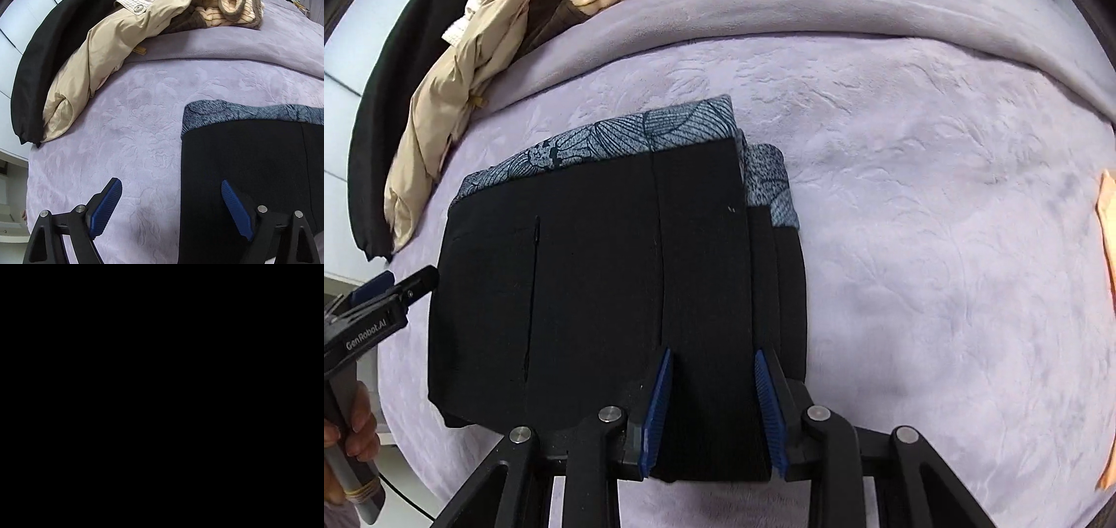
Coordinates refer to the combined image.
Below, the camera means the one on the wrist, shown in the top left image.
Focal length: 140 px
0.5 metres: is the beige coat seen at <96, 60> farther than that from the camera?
no

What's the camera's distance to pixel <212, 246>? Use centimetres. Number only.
9.5

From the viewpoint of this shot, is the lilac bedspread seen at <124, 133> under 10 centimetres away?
no

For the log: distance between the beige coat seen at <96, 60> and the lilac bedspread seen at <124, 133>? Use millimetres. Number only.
150

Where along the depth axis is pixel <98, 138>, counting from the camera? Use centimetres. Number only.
24.6

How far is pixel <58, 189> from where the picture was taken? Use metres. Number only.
0.228

